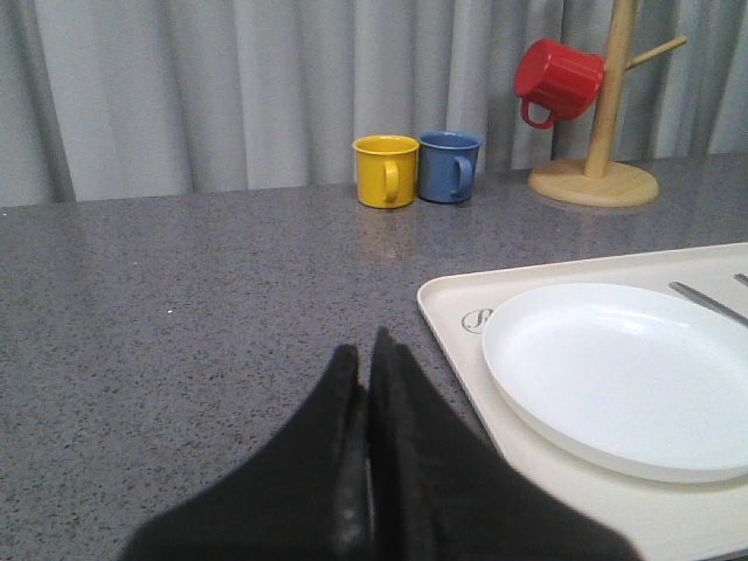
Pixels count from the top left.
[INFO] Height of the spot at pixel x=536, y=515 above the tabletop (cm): 18.6
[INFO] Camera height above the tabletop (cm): 23.8
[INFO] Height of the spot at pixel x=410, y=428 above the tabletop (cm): 17.9
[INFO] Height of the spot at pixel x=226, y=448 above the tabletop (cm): 0.0
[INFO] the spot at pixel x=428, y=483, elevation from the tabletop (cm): 18.4
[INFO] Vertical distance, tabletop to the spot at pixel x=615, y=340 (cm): 0.0
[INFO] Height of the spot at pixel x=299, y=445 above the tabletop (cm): 18.1
